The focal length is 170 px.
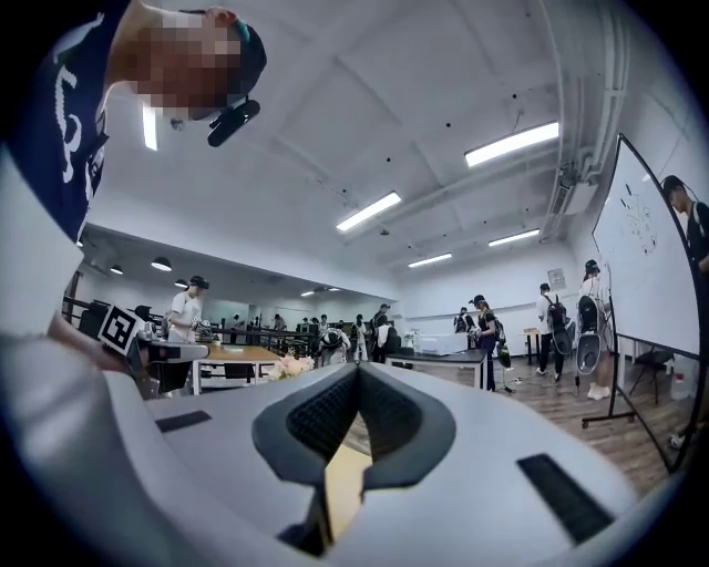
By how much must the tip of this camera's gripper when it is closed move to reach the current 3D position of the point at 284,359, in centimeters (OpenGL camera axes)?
(-21.9, -18.3, -35.4)

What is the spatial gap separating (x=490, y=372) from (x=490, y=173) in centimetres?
341.3

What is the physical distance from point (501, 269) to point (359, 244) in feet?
14.516

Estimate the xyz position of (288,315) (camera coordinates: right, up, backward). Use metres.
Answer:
(-2.422, -1.151, -5.520)

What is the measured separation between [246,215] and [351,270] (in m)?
3.030

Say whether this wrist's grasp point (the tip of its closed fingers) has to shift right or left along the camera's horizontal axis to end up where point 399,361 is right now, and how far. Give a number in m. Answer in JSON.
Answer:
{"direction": "right", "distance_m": 0.554}

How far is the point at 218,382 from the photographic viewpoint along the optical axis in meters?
2.086

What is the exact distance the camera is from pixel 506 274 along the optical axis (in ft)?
13.226

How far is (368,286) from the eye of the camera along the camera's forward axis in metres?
5.297

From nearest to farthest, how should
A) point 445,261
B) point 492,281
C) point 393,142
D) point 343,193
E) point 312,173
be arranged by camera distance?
point 393,142
point 312,173
point 343,193
point 492,281
point 445,261

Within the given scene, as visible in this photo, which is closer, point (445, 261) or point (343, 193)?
point (343, 193)

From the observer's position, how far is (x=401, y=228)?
13.753ft

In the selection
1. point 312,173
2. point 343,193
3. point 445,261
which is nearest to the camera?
point 312,173

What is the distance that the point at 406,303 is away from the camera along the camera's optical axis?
6.217m

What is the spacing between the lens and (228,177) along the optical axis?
256.3cm

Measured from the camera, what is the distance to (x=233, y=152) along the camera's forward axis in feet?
6.796

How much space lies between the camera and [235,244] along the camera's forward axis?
2667mm

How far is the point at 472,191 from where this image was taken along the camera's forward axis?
2528 mm

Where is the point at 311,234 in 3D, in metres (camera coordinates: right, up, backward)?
(-1.162, 1.197, -4.027)

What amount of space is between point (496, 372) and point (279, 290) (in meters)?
6.800

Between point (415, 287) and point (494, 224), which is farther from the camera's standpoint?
point (415, 287)

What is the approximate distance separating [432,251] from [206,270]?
7396 mm

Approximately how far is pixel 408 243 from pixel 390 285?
229.5 centimetres

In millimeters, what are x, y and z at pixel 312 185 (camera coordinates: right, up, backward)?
(-896, 1909, -2989)

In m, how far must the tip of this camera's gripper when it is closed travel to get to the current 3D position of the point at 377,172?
3.342

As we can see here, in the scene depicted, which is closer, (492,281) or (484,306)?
(484,306)

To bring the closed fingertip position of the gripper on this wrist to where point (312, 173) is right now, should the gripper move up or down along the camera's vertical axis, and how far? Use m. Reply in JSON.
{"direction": "up", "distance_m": 2.076}
